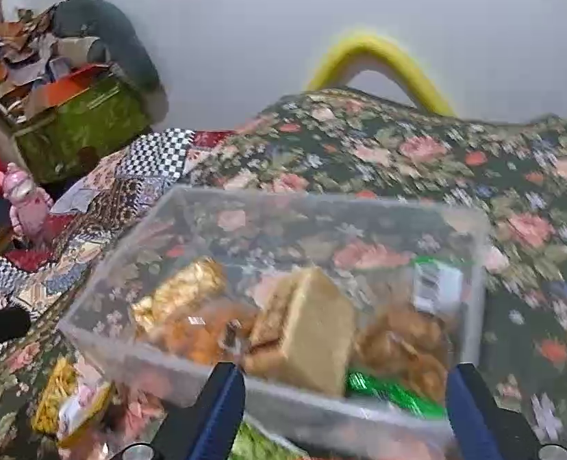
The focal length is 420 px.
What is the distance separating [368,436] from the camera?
189mm

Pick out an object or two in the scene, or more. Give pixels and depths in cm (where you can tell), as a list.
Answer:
- clear plastic box (280, 406)
- yellow packet (58, 395): 28.2 cm
- floral cloth (561, 241): 33.3 cm

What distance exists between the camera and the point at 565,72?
1.095 metres

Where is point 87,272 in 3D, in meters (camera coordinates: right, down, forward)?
(-0.269, 0.051, 0.532)

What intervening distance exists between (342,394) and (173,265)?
0.625ft

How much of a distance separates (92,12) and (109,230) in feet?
3.641

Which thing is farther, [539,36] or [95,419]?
[539,36]

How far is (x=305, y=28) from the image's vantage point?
137.5 centimetres

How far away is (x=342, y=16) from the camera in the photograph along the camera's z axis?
1302 millimetres

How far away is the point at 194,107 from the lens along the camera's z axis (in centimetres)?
174.0

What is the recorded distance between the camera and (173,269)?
1.170 ft

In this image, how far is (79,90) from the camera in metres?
1.475

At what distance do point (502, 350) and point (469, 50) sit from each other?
1.254 m

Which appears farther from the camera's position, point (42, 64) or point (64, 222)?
point (42, 64)

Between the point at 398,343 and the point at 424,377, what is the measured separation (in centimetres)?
2.6

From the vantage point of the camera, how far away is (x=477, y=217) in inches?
10.15

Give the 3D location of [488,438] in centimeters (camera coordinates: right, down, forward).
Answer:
(4.2, 4.3, 7.3)

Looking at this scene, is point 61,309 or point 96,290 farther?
point 61,309
